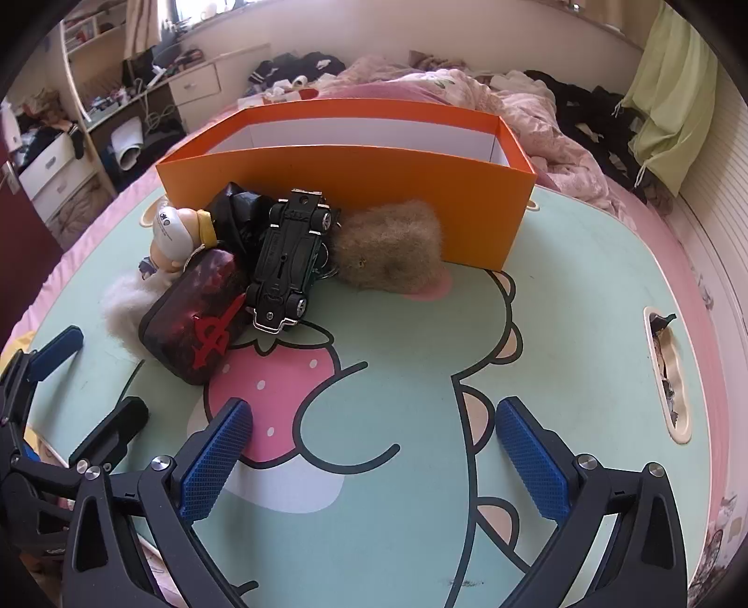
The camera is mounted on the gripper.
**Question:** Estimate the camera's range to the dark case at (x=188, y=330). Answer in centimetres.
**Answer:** 11.0 cm.

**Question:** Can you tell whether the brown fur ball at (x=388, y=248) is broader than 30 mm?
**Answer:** Yes.

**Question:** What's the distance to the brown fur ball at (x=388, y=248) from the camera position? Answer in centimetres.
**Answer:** 14.4 cm.

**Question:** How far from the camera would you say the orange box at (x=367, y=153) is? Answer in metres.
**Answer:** 0.123 m.

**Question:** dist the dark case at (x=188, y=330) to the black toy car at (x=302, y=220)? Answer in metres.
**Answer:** 0.077 m.

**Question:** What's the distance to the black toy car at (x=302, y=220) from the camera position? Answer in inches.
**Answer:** 5.3 in.

